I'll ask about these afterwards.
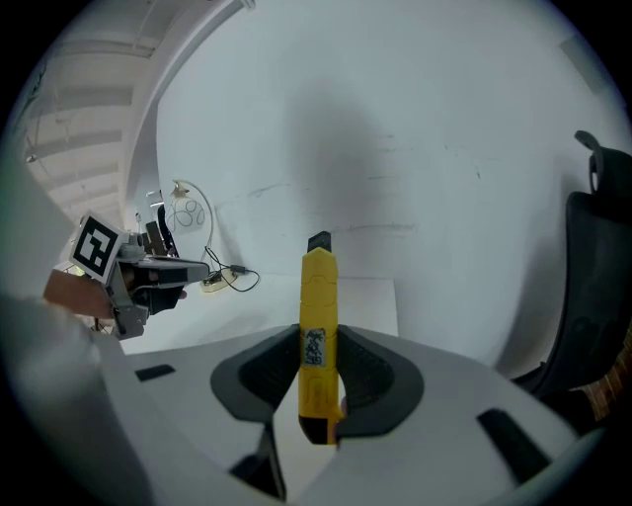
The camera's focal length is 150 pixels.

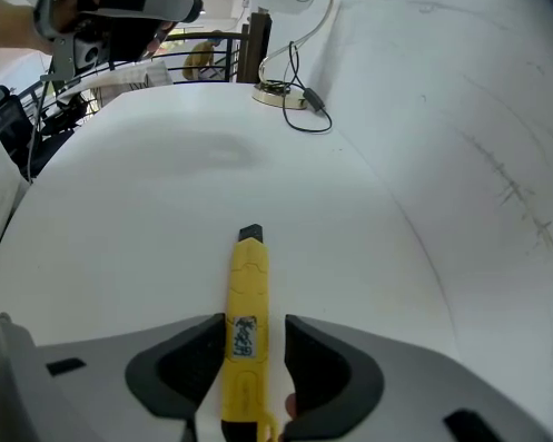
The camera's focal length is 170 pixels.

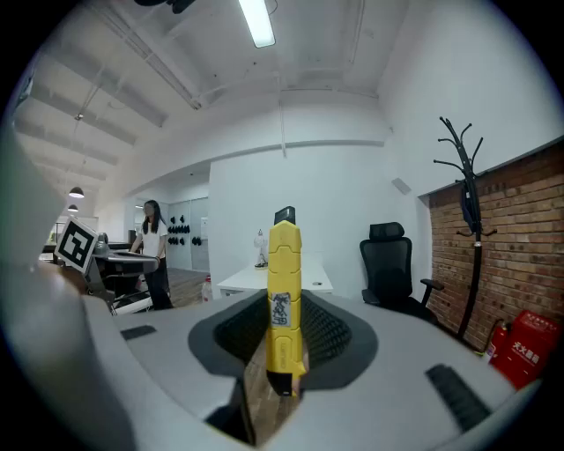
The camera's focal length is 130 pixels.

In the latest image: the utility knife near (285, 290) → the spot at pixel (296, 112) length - 83.4 inches.
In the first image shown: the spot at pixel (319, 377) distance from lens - 3.4 inches.
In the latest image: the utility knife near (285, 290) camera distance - 3.9 inches.
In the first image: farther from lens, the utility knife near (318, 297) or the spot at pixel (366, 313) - The spot at pixel (366, 313).
